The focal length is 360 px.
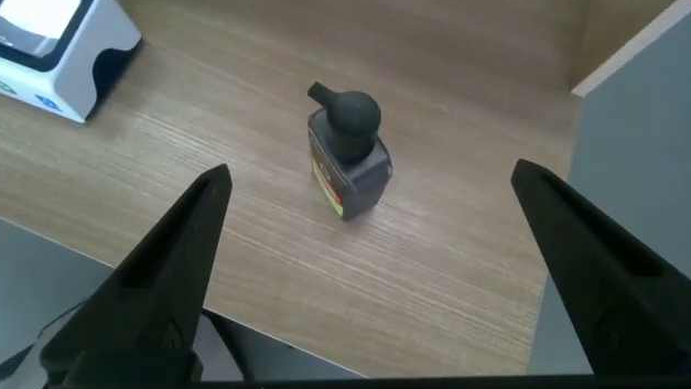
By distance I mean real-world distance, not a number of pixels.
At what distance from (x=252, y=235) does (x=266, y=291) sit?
5.1 centimetres

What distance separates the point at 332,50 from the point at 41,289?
1067 mm

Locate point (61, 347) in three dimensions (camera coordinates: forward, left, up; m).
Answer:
(0.061, 0.049, -0.026)

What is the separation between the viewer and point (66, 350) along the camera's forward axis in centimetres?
6.0

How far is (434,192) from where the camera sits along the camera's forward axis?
0.34 metres

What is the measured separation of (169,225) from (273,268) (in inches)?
9.21

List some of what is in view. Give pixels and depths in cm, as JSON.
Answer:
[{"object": "small dark pump bottle", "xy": [348, 159], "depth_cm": 22.7}, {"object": "white scanner", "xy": [51, 51], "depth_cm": 29.2}]

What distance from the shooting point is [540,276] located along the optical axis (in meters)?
0.33

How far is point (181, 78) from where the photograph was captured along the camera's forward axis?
361 millimetres

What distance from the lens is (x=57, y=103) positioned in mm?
309

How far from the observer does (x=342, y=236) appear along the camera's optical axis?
326 millimetres

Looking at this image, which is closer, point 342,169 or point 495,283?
point 342,169

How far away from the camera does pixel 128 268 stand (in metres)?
0.08

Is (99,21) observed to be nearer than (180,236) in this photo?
No

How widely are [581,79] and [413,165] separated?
19.8 cm

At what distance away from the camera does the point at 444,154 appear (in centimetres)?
35.7

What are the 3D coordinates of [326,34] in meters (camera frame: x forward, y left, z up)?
(0.390, 0.020, 0.175)
